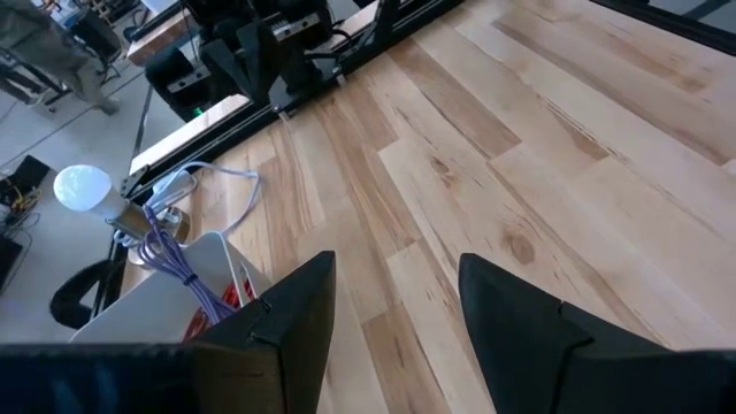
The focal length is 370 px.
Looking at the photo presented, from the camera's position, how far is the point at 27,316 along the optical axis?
234.4 centimetres

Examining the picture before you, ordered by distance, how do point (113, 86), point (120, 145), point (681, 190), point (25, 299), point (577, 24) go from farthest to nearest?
point (113, 86) > point (120, 145) > point (25, 299) > point (577, 24) > point (681, 190)

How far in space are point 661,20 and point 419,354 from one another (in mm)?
426

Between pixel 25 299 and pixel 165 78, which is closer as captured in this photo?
pixel 165 78

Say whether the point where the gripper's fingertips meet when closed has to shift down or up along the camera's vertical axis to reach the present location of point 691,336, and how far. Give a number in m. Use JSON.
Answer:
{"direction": "down", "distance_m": 0.061}

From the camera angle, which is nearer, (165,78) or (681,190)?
(681,190)

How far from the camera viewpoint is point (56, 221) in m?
3.000

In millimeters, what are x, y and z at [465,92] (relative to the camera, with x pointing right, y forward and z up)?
(117, 458, 145)

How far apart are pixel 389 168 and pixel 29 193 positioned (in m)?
4.560

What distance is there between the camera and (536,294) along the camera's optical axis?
0.078m

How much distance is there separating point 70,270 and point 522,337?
3.159 meters

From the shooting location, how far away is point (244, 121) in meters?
0.618

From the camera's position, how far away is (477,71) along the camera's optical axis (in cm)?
47.0

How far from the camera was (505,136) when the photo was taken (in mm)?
391

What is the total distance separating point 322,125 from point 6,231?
4005 millimetres

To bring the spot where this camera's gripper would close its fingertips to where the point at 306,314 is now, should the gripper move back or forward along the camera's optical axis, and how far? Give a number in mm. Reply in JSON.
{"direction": "back", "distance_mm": 39}

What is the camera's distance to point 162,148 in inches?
28.73

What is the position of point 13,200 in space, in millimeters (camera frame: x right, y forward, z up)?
(-3313, 3417, 88)

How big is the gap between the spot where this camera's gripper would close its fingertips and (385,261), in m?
0.258

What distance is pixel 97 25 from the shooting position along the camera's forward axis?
4.500m

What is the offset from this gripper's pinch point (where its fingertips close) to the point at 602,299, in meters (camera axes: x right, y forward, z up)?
(0.157, 0.157, -0.045)

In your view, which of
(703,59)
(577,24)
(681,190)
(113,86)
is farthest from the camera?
(113,86)

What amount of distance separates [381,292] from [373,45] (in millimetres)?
416

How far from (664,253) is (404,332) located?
204 millimetres

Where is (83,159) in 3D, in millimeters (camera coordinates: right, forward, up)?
(-2787, 3574, 495)

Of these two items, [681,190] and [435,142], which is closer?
[681,190]

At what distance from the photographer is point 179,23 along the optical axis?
1.411 m
